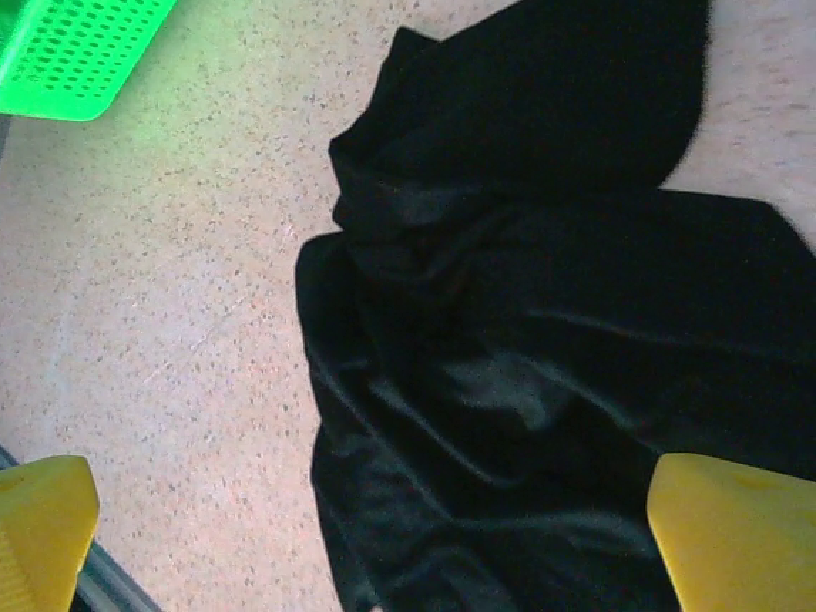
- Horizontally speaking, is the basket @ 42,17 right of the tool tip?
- no
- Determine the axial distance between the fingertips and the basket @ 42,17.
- About 0.284 m, forward only.
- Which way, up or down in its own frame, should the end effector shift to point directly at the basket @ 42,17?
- In the tool frame, the vertical direction toward the basket @ 42,17 is up.
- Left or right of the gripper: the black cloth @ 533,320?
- Right!
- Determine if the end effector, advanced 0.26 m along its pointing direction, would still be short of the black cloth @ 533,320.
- no
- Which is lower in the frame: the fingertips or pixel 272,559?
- In the frame, pixel 272,559 appears lower than the fingertips.
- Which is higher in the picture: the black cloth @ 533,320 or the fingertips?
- In the picture, the black cloth @ 533,320 appears higher than the fingertips.
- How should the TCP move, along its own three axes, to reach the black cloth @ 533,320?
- You'd move 0.071 m to the right, 0.050 m down and 0.136 m forward.
